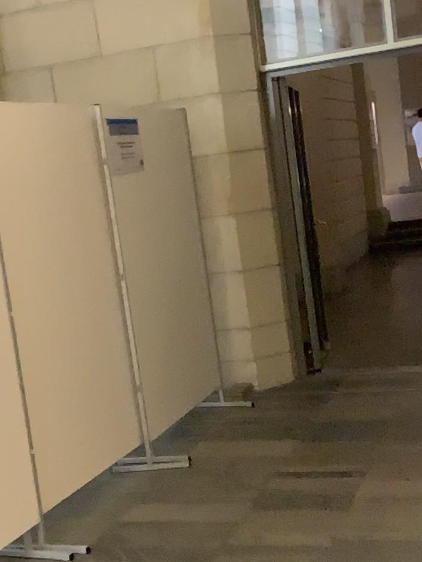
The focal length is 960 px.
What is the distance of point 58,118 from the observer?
4.51m

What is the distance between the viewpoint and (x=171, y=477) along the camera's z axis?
15.9 feet

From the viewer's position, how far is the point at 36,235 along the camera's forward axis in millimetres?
4255

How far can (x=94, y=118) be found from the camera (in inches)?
188
